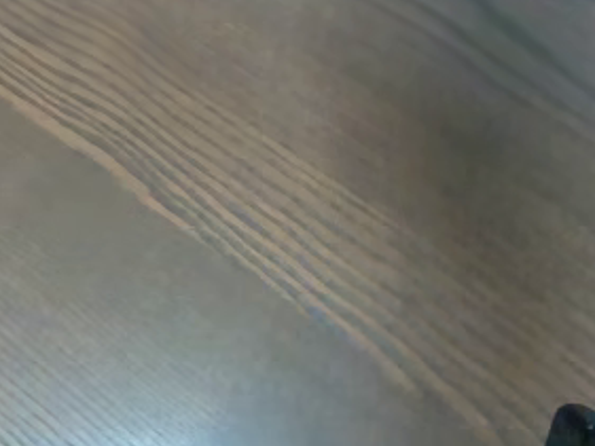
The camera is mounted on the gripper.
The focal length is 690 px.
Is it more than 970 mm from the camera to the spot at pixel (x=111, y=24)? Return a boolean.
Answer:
false
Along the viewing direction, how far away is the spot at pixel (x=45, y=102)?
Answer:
~446 mm
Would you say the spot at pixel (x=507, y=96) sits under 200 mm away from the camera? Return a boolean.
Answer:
false
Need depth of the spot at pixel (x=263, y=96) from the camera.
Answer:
~454 mm
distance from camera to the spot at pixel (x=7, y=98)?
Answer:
~445 mm
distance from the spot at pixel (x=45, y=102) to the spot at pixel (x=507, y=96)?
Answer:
~304 mm
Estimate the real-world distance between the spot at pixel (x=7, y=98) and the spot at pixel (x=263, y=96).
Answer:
~175 mm
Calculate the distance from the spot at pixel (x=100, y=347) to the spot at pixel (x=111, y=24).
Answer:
~220 mm
